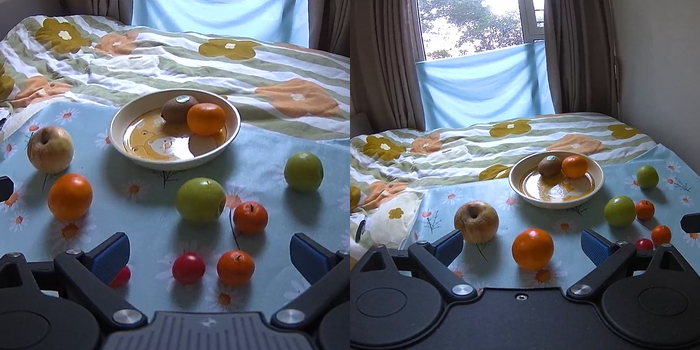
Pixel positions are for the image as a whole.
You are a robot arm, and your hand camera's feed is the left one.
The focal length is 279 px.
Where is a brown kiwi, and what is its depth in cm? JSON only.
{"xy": [178, 109], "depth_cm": 43.2}
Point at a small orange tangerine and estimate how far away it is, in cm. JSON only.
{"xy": [235, 267], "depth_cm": 25.2}
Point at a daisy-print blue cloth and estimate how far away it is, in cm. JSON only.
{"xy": [335, 217], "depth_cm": 32.2}
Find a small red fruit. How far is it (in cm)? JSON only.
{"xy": [189, 267], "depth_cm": 25.5}
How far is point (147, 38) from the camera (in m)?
1.231
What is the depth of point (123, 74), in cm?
102.8
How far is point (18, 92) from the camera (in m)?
0.921
